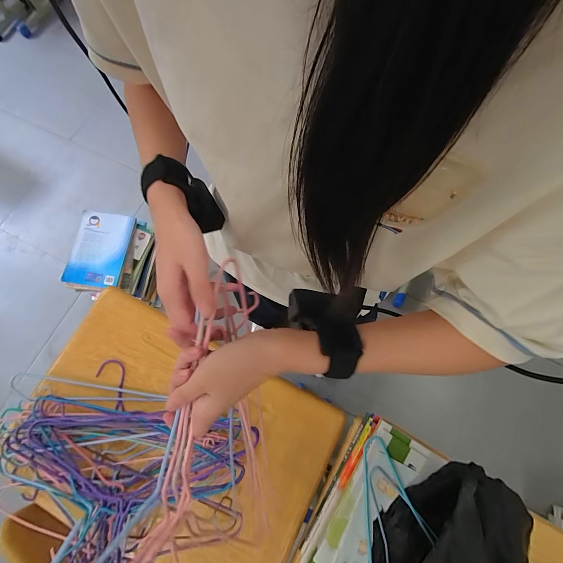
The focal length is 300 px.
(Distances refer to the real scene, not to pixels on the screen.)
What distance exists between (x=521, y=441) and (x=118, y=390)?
1479 millimetres

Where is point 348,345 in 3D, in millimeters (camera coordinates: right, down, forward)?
(57, 54, 251)

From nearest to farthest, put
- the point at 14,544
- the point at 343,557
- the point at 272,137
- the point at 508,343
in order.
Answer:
the point at 272,137 < the point at 508,343 < the point at 343,557 < the point at 14,544

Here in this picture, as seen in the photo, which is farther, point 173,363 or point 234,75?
point 173,363

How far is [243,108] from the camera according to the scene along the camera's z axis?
195 millimetres

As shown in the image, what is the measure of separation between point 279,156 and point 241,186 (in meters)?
0.053

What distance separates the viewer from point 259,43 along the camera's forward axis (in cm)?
16.6

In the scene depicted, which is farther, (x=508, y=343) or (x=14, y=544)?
(x=14, y=544)

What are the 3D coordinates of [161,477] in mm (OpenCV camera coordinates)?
(-111, 181, 272)

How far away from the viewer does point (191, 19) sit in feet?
0.551

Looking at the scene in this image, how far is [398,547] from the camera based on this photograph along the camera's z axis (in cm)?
46.0

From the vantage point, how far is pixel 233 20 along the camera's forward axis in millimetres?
163

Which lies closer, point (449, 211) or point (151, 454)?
point (449, 211)

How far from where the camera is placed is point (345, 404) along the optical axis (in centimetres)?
124.0

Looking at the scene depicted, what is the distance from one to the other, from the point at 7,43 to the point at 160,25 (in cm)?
276.4

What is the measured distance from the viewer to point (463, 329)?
0.826ft

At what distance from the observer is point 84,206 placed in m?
1.518

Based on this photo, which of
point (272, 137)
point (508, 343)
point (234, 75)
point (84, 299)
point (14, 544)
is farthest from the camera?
point (84, 299)

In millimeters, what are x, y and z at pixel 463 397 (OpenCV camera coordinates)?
(750, 475, 1214)

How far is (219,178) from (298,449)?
51.0cm

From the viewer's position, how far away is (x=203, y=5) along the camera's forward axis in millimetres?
163

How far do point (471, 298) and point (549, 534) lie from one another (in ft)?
2.084

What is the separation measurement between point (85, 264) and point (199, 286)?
1086 mm
